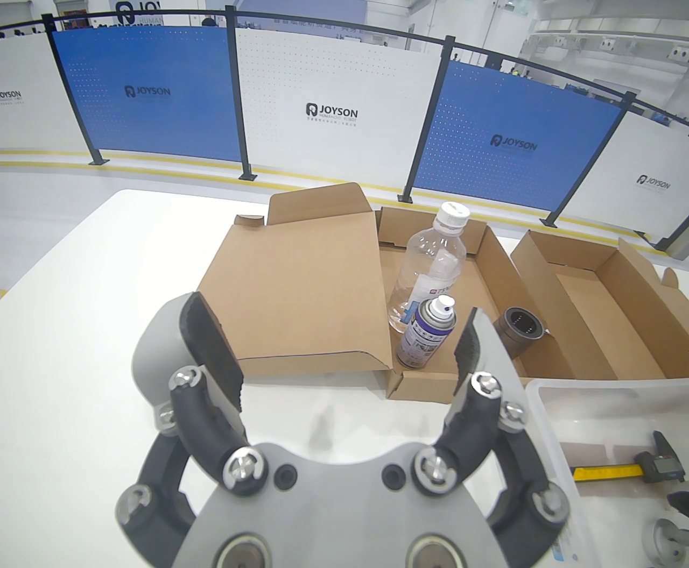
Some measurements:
(1) Measure how much further back the point at column 80, row 136 is relative to the point at column 76, row 372. Answer in a sentence.
Solution: I'd say 192 centimetres.
(2) What's the straight distance from the point at column 158, row 295 over to the point at column 491, row 169? Answer in a sentence.
Solution: I get 259 centimetres.
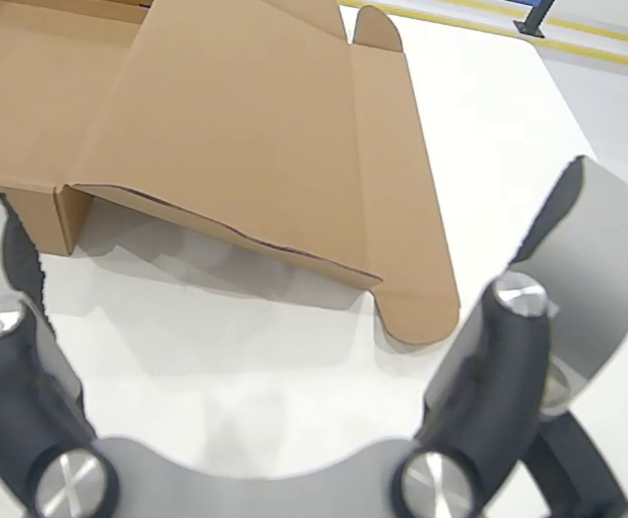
(3) Measure how much further back the point at column 574, row 105 is relative to the point at column 257, row 403. Answer in a sentence.
Solution: I'd say 171 centimetres.
(4) What's the straight distance from the point at column 293, row 92 over to the point at column 574, row 105? Answer in a sentence.
Solution: I get 200 centimetres.
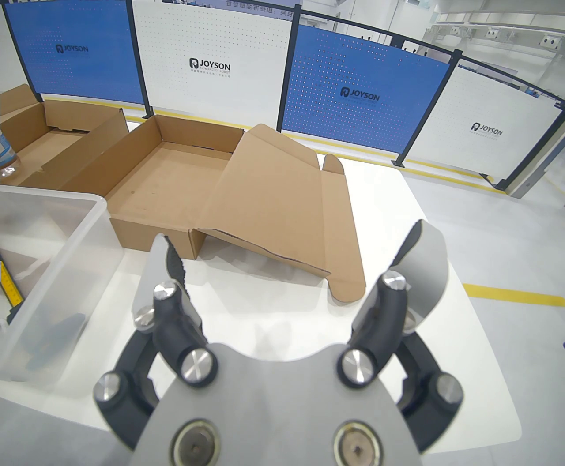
(5) Measure how much further back the point at column 429, row 157 is relative to the point at column 244, row 74. Answer in a sentence.
Solution: I'd say 37 centimetres.
(6) What's the straight distance from the point at column 429, row 157 over to the point at column 416, row 44? Answer in a sentence.
Solution: I get 114 centimetres.
